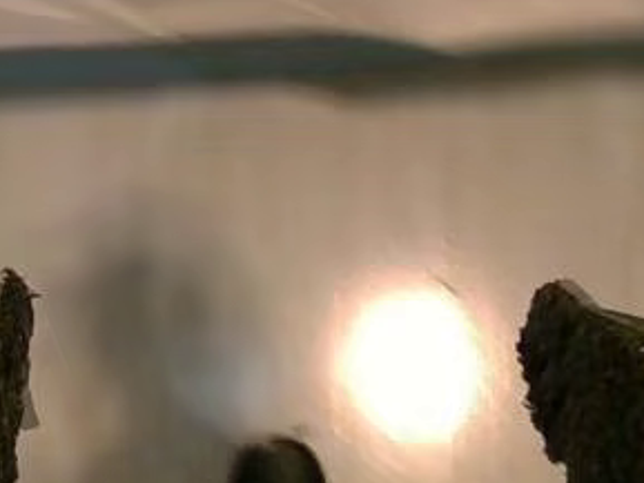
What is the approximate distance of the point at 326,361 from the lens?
2.060ft

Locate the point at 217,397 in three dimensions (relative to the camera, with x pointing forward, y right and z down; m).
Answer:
(0.624, -0.074, 0.109)

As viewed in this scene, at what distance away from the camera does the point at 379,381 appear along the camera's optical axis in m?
0.63

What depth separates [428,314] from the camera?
0.64 m

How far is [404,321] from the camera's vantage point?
0.64 m

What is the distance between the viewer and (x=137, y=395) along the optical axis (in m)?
0.62

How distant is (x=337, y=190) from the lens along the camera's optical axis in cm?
64.3

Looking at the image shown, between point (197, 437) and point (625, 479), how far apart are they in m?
0.55

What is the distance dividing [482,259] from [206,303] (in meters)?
0.19

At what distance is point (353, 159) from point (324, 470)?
217 mm

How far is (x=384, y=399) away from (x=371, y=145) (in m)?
0.18

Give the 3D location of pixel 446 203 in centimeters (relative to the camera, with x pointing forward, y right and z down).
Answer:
(64.5, 8.4, -2.6)

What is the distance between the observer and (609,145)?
2.152ft

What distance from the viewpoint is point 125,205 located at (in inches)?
24.89

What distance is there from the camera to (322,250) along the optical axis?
638 mm

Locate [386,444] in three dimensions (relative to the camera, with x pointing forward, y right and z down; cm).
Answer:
(62.4, 4.2, 13.8)

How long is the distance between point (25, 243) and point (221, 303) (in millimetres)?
147

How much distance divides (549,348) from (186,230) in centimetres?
54.2
